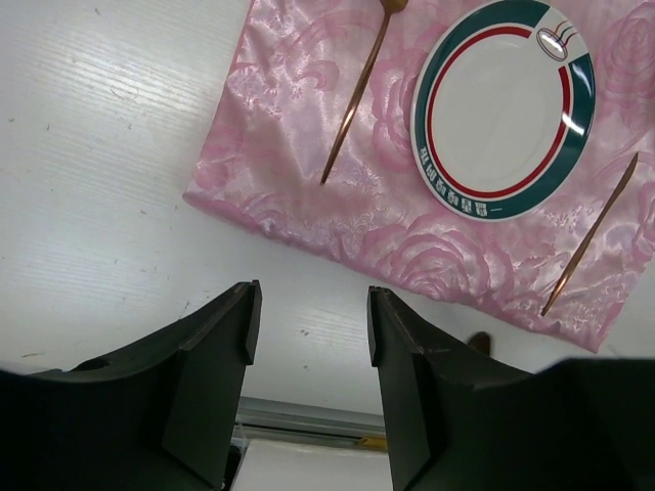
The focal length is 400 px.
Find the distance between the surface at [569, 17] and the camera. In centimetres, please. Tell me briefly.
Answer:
The surface at [569, 17] appears at a camera distance of 38.2 cm.
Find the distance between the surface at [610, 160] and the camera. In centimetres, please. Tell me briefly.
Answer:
The surface at [610, 160] appears at a camera distance of 44.1 cm.
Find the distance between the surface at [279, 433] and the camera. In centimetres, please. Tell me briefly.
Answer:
The surface at [279, 433] appears at a camera distance of 43.9 cm.
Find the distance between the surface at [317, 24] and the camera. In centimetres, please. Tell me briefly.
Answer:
The surface at [317, 24] appears at a camera distance of 32.0 cm.
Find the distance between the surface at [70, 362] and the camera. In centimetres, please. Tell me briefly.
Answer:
The surface at [70, 362] appears at a camera distance of 35.7 cm.
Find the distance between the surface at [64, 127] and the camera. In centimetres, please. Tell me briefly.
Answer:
The surface at [64, 127] appears at a camera distance of 30.3 cm.
